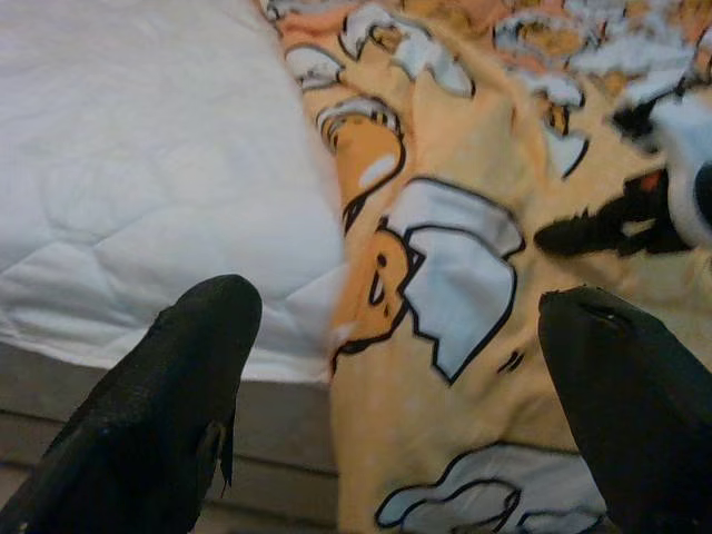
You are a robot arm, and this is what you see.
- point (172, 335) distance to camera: 72 mm
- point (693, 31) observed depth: 681 mm
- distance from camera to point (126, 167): 432 mm
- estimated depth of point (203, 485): 73 mm
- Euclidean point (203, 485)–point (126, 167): 433 mm
